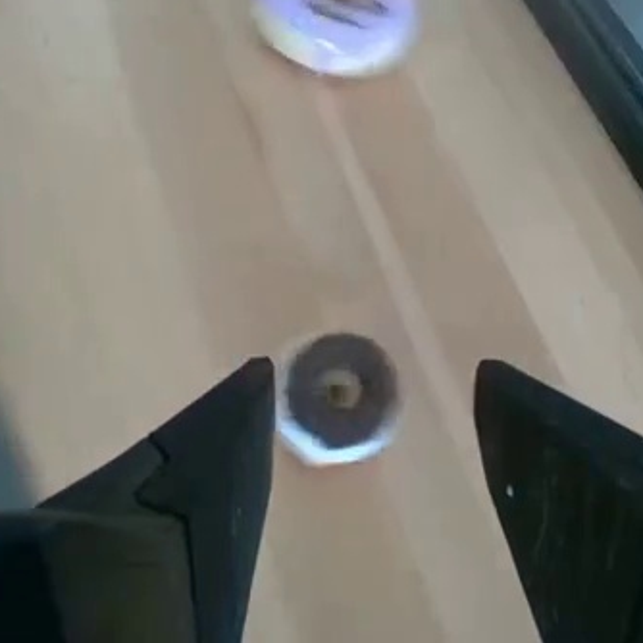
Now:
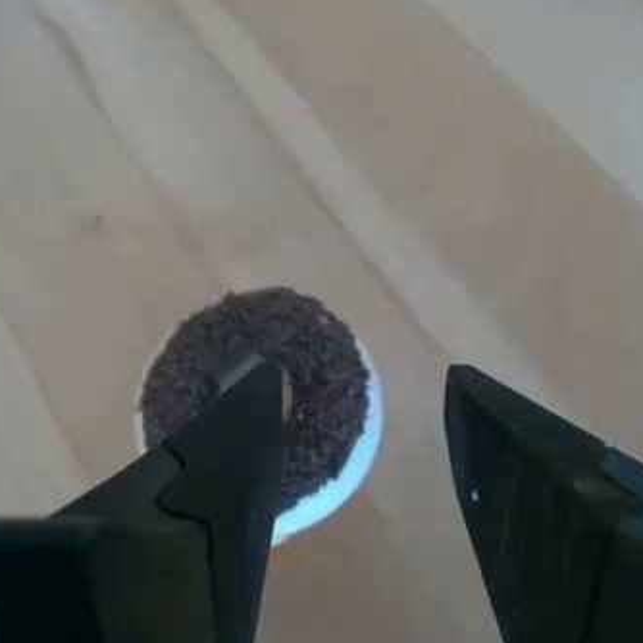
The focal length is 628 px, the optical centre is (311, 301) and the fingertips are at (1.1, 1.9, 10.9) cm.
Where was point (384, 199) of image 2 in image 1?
[415, 287]
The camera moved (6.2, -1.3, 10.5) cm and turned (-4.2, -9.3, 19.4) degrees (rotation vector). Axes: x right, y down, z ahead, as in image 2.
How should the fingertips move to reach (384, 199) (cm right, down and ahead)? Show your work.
Same point in image 1: (415, 287)
Lens distortion: small
Without the rotation = (415, 287) rotated by (4.2, 9.3, -19.4) degrees = (503, 187)
Disparity in x = 503 − 384 = 119 px
Pixels from centre = 503 − 311 = 192 px
Depth = (focal length × move right − pixels from centre × move ahead) / disparity = (628 × 6.2 − 192 × 10.5) / 119 = (3893.6 − 2016) / 119 = 1877.6 / 119 = 15.8 cm
Right of the camera = (x − centre x) × depth / focal length = (384 − 311) × 15.8 / 628 = 1.8 cm
Down from the camera = (y − centre y) × depth / focal length = (199 − 301) × 15.8 / 628 = -2.6 cm
Offset = (right, down, depth) − fingertips = (1.8, -2.6, 15.8) − (1.1, 1.9, 10.9) = (0.7, -4.5, 4.9) cm
Would closing now pinch that exact spot? no
